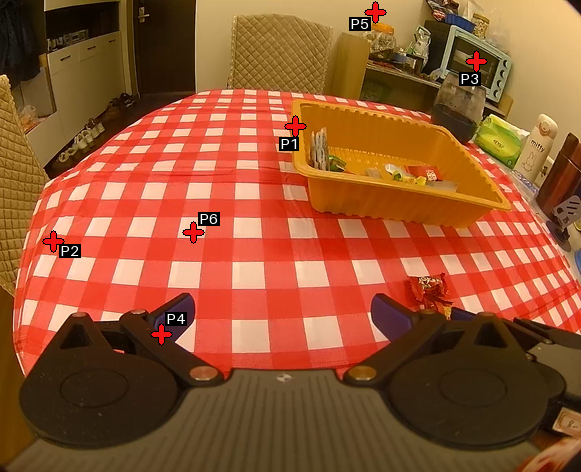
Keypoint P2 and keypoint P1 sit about 31.1 centimetres from each other.
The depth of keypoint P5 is 99.1 centimetres.
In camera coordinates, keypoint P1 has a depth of 30.0 centimetres.
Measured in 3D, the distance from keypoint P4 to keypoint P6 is 18.8 centimetres.
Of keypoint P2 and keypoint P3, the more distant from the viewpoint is keypoint P3.
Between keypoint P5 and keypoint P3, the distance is 57.7 centimetres.
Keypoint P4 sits 7.6 centimetres from the camera.
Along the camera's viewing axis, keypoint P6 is 25.5 centimetres out.
